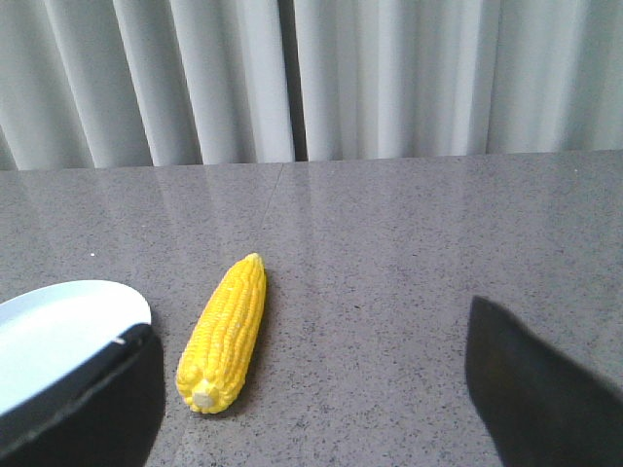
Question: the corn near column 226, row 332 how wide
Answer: roughly 49 millimeters

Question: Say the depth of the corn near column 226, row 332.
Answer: roughly 368 millimeters

